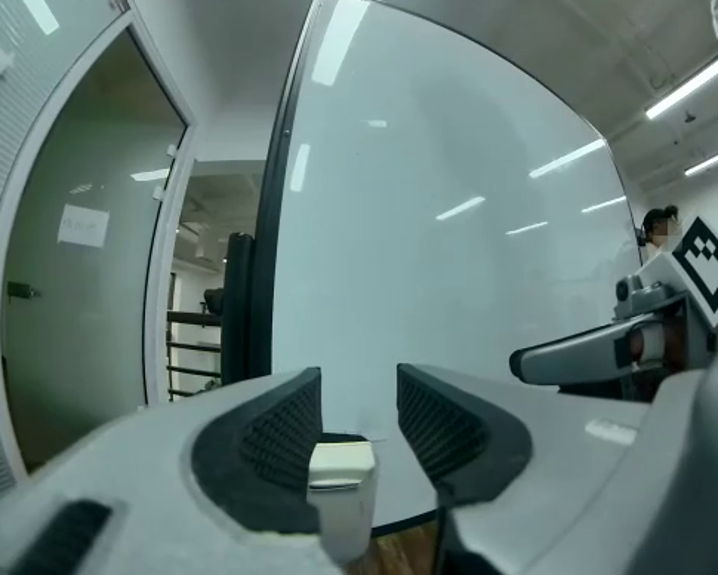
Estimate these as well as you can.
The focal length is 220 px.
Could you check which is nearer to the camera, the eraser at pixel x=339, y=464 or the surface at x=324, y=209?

The eraser at pixel x=339, y=464.

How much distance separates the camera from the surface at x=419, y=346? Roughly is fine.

21 centimeters.

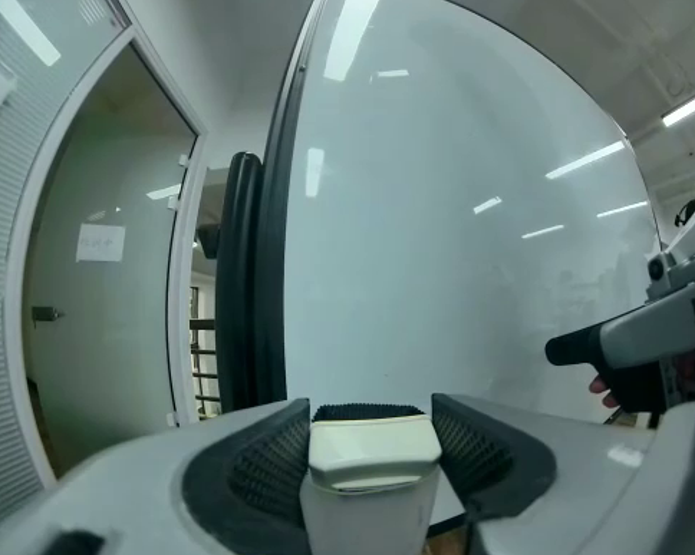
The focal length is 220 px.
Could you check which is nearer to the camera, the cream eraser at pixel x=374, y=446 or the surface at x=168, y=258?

The cream eraser at pixel x=374, y=446.

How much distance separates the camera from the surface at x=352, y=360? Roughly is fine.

13 centimeters.

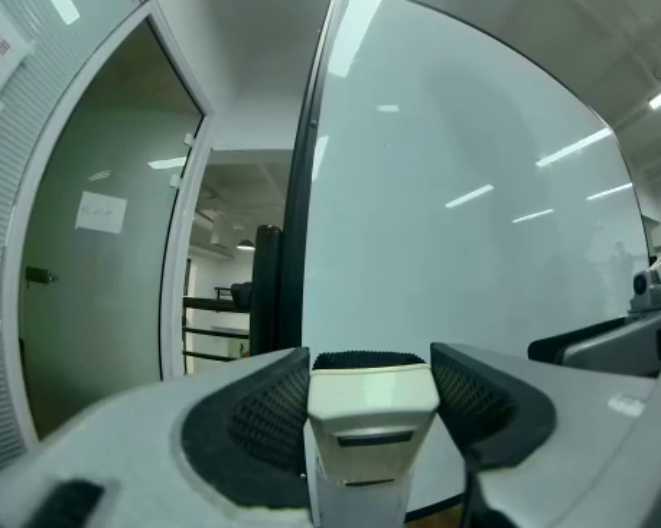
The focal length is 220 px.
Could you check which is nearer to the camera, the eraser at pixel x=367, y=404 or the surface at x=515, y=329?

The eraser at pixel x=367, y=404.

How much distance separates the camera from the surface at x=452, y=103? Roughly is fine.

22 centimeters.

